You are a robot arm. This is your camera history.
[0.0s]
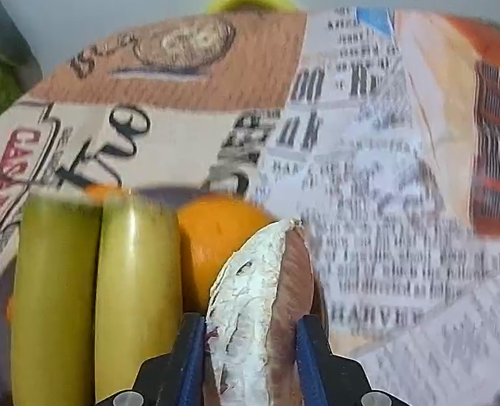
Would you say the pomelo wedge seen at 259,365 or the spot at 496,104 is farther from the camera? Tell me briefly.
The spot at 496,104 lies farther out.
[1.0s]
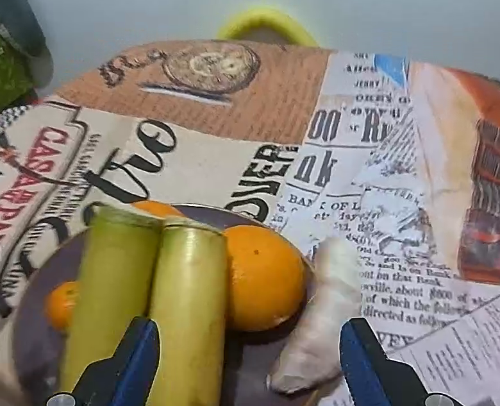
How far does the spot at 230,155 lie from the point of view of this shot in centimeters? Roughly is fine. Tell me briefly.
The depth is 40 cm.
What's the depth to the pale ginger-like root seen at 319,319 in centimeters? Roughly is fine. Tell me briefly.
The pale ginger-like root seen at 319,319 sits about 20 cm away.
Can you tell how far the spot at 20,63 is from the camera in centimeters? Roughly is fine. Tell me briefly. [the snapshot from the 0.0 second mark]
It's roughly 134 cm from the lens.
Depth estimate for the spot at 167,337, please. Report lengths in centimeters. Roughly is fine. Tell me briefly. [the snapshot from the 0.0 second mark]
It's 14 cm away.
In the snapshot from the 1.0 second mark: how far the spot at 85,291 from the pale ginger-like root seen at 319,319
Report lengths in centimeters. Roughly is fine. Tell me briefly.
12 cm or so.
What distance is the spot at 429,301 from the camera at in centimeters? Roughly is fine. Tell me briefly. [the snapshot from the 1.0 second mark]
Estimated at 24 cm.
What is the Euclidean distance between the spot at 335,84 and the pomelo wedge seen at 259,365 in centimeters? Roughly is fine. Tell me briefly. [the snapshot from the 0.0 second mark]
Around 32 cm, point to point.
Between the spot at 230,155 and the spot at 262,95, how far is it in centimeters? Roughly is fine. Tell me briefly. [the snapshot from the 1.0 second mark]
That's roughly 12 cm.
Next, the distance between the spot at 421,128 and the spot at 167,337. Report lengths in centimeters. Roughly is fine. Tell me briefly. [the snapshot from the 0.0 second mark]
About 24 cm apart.
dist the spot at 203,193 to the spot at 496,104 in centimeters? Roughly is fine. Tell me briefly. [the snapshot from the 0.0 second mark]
About 27 cm.
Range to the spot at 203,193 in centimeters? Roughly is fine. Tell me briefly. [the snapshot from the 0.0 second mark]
Its depth is about 26 cm.
